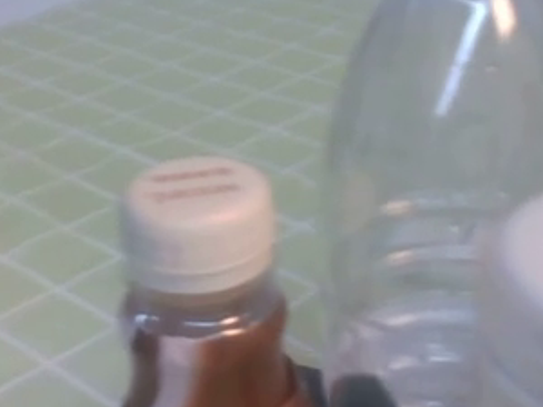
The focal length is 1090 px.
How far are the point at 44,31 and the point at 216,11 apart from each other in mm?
121

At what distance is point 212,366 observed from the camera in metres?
0.224

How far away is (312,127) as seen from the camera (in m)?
0.594

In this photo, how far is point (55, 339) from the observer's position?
427mm

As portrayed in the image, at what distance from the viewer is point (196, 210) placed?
0.710ft

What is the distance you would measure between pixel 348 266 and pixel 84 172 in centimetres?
33.9

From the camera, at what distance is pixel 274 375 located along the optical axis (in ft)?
0.773

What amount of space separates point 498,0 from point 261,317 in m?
0.078

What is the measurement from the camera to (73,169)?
0.563m

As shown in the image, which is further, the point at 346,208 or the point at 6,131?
the point at 6,131

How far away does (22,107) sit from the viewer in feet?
2.102

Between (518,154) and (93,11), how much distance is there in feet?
2.009

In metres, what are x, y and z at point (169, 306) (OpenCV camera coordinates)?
(-0.021, 0.021, 0.220)

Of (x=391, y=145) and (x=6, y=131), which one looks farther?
(x=6, y=131)

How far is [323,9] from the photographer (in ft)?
2.541

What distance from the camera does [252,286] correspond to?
0.223 metres

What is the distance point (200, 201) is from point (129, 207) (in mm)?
14

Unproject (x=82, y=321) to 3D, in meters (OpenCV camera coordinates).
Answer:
(-0.076, 0.047, 0.438)

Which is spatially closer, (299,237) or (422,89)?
(422,89)

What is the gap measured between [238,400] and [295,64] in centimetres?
46.8

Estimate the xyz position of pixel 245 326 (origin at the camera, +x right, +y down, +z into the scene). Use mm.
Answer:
(-5, 25, 224)
